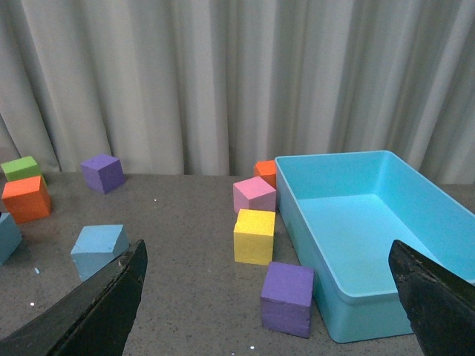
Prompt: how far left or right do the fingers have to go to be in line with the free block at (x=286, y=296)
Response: Right by 47 mm.

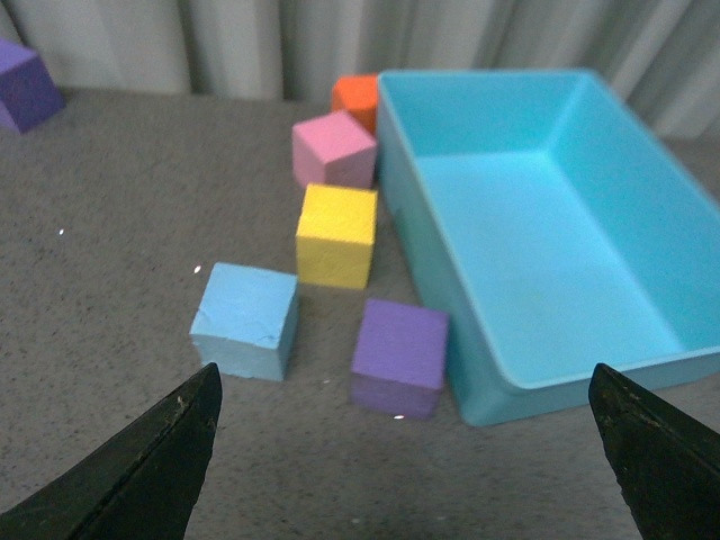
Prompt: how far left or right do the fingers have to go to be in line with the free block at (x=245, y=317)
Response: Left by 85 mm.

